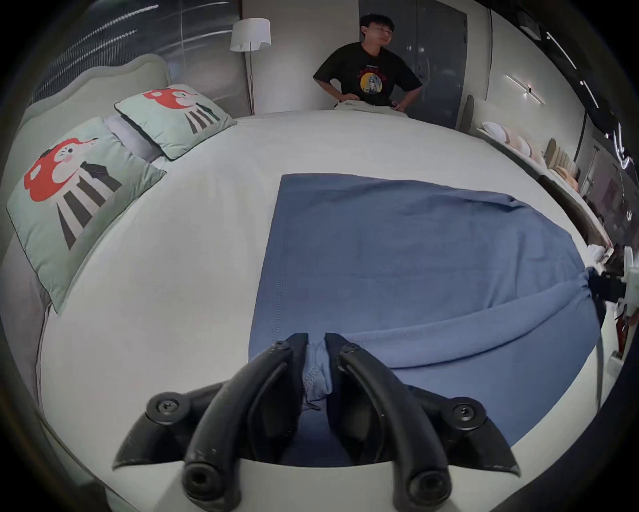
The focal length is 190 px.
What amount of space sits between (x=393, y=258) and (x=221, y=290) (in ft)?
0.505

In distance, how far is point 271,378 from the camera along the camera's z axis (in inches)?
2.55

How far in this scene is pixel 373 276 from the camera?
152 mm

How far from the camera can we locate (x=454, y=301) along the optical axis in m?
0.133

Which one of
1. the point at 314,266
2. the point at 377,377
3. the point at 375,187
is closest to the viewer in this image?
the point at 377,377

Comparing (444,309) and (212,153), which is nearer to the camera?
(444,309)

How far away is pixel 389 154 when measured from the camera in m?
0.336

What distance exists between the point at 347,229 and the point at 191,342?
0.173m

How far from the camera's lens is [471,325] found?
11.5 centimetres

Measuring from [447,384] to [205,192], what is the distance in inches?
14.70

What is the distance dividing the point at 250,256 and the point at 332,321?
9.6 centimetres

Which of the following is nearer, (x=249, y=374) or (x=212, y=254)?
(x=249, y=374)

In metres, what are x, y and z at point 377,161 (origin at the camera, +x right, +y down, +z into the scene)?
(0.105, -0.173, 0.309)

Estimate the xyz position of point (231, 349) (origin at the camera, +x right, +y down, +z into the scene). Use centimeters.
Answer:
(-6.4, 6.8, 11.6)

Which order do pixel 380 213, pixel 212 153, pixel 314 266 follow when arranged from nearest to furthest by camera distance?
pixel 314 266 → pixel 380 213 → pixel 212 153

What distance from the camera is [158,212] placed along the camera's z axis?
9.26 inches

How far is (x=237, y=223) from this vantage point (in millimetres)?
201

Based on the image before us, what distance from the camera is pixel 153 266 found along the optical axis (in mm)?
164

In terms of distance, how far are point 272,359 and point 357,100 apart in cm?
139.9

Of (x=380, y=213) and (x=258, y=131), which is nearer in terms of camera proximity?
(x=380, y=213)

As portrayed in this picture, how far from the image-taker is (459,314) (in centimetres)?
12.5

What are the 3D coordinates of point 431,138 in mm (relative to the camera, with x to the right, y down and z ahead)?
(378, -400, 492)

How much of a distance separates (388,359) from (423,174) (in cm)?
30.6
